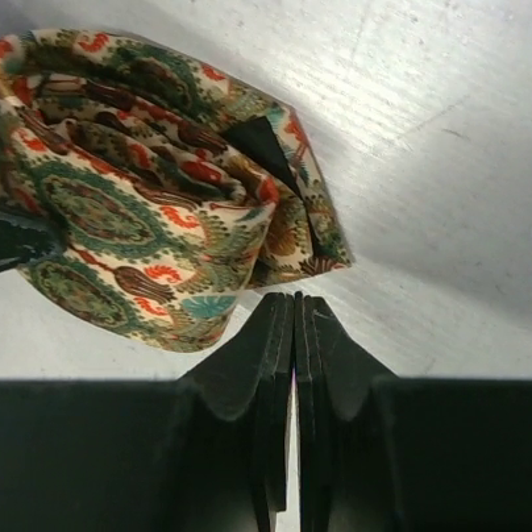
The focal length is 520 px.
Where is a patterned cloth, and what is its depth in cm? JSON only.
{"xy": [121, 136], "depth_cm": 15.6}
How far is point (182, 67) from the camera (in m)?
0.17
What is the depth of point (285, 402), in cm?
7.5
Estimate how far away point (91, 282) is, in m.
0.16
